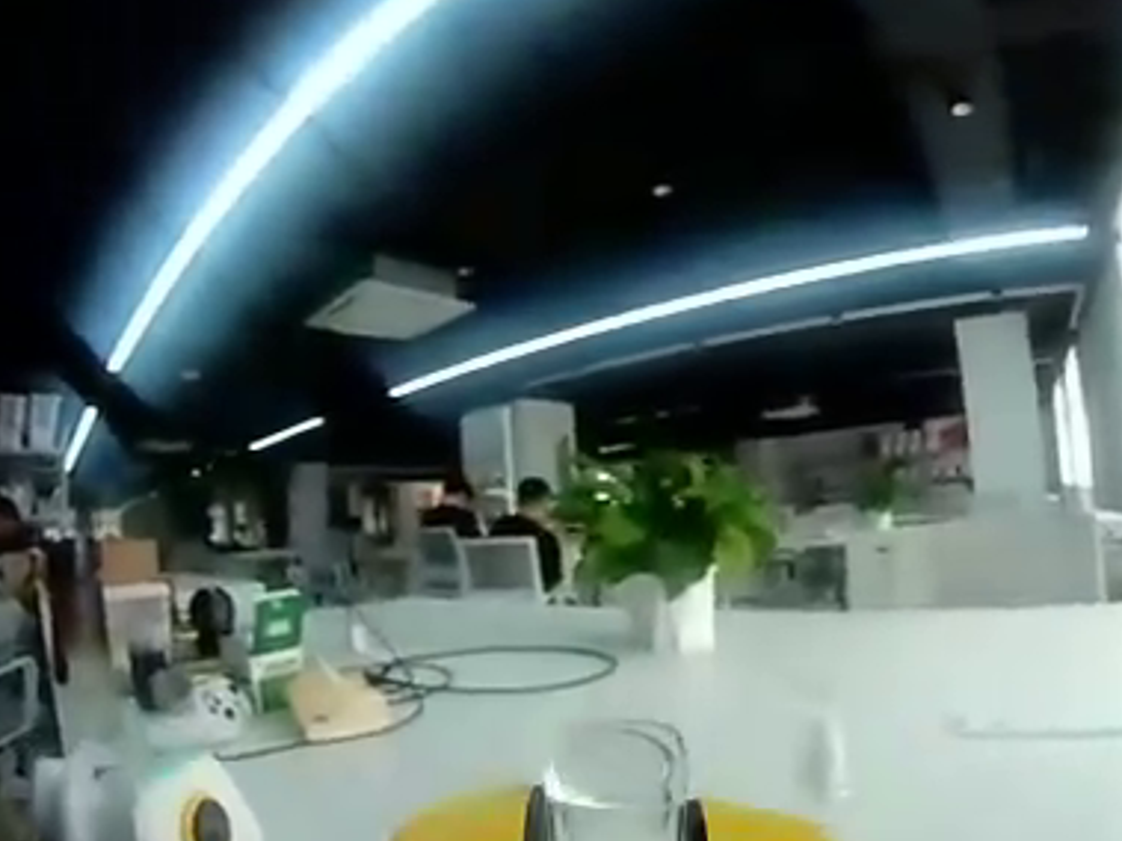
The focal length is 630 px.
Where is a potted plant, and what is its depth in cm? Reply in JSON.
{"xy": [667, 519], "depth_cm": 91.6}
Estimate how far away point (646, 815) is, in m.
0.098
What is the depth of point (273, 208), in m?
2.661
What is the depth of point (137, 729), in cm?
52.1
